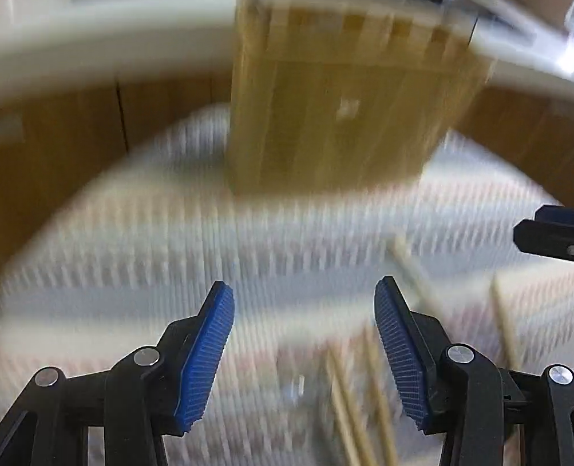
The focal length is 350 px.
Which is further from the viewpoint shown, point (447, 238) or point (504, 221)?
point (504, 221)

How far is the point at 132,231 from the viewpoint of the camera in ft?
0.816

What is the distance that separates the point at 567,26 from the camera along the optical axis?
672 mm

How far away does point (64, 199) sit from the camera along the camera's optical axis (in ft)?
1.175

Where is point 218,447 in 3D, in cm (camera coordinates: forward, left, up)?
(18.5, 4.3, -13.2)

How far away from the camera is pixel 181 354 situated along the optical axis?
84 millimetres

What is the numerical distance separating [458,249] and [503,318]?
0.078 m

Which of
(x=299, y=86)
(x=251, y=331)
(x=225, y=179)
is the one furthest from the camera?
(x=225, y=179)

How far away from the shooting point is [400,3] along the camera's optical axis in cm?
34.7

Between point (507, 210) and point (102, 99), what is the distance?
0.431 m

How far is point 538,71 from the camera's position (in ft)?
1.301

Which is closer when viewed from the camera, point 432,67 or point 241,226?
point 432,67

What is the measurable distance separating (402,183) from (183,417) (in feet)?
0.958

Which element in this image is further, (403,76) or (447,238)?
(447,238)

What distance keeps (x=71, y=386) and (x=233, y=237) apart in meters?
0.195

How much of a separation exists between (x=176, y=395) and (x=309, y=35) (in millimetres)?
168

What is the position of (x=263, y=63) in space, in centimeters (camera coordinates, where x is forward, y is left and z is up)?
(17.2, 1.3, 9.0)

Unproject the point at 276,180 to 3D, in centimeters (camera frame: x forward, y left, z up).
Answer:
(26.6, 0.8, 4.0)

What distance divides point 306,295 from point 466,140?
46.0cm

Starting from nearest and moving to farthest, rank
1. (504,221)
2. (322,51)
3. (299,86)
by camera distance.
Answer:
1. (322,51)
2. (299,86)
3. (504,221)

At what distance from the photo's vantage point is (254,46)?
0.163 metres

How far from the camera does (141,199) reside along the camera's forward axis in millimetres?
265

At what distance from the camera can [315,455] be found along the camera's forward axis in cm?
19.0
